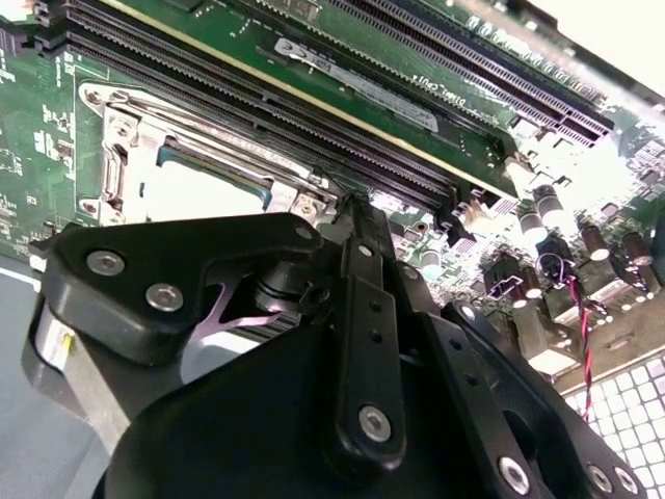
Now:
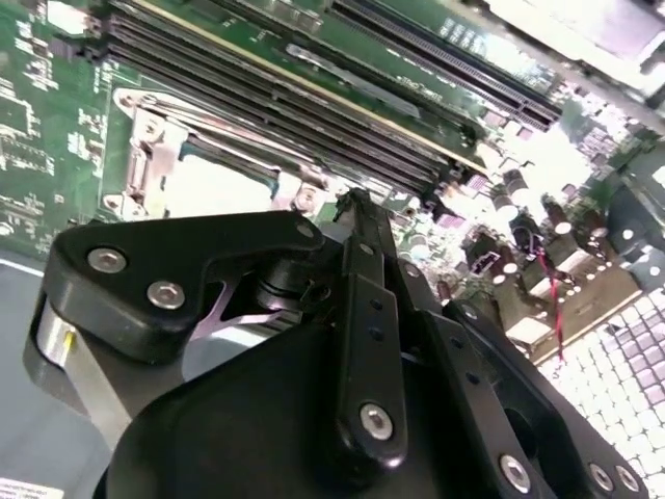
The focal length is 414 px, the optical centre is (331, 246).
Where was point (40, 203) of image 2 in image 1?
[11, 204]
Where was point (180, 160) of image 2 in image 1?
[159, 166]
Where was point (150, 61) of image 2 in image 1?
[116, 54]
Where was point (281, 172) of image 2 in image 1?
[274, 181]
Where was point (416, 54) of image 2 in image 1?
[436, 52]
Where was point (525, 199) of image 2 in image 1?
[558, 221]
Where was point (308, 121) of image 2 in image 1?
[304, 125]
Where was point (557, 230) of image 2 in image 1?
[593, 256]
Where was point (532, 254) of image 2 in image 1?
[561, 283]
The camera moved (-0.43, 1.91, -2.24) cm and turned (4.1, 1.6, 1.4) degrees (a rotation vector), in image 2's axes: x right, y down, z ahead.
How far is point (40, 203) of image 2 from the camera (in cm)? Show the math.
Same point in image 1: (11, 204)
Lens distortion: small
With the camera's turn undone = (11, 204) rotated by (-4.1, -1.6, -1.4) degrees = (-7, 241)
Shift in x = -7 - 40 = -47 px
Pixels from centre = -7 - 331 = -338 px
Depth = (focal length * move right - pixels from centre * move ahead) / shift = (414 * (-0.43) - (-338) * (-2.24)) / (-47) = (-178.02 - 757.12) / (-47) = -935.14 / (-47) = 19.9 cm
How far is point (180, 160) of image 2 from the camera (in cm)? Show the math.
Same point in image 1: (159, 166)
Lens distortion: small
With the camera's turn undone = (159, 166) rotated by (-4.1, -1.6, -1.4) degrees = (146, 200)
Shift in y = 200 - 160 = 40 px
Pixels from centre = 200 - 246 = -46 px
Depth = (focal length * move down - pixels from centre * move ahead) / shift = (414 * 1.91 - (-46) * (-2.24)) / 40 = (790.74 - 103.04) / 40 = 687.7 / 40 = 17.2 cm
